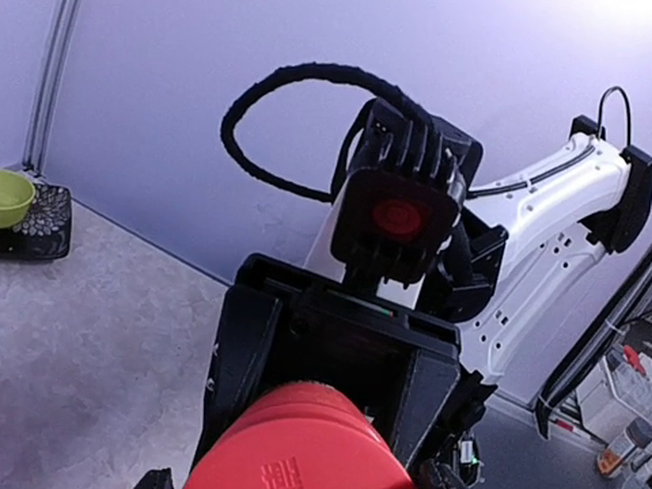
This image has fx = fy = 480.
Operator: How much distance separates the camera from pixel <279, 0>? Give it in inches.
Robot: Maybe 24 in.
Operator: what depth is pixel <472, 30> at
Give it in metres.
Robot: Looks like 0.58 m.
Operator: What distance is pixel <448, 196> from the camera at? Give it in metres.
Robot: Maybe 0.14 m.
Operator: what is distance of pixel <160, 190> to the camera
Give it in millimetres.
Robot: That's 761 mm.
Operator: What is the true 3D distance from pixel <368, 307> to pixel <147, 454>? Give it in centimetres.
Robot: approx 33 cm
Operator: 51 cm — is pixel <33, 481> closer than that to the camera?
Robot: yes
